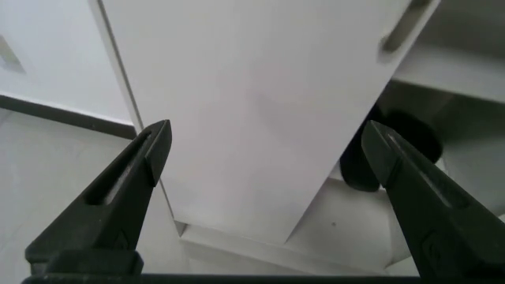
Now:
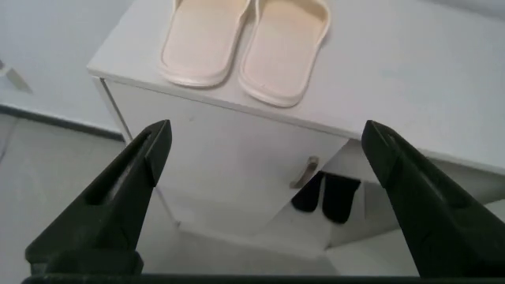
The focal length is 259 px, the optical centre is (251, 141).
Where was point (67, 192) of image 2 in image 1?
[52, 197]
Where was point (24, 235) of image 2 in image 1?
out of view
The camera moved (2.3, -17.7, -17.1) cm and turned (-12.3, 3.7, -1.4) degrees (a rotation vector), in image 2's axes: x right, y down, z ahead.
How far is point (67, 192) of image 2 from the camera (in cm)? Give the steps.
Same point in image 1: (52, 197)
Lens distortion: small
Without the rotation = (52, 197) rotated by (12.3, -3.7, 1.4) degrees = (28, 137)
Disparity in y = 137 − 192 = -55 px
Pixels from centre = 137 − 141 = -4 px
Depth = (focal length × move down − pixels from centre × move ahead) / disparity = (259 × (-17.7) − (-4) × (-17.1)) / (-55) = (-4584.3 − 68.4) / (-55) = -4652.7 / (-55) = 84.6 cm
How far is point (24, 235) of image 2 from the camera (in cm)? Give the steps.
Same point in image 1: out of view, so can't triangulate
Depth by eye ≈ 76.6 cm
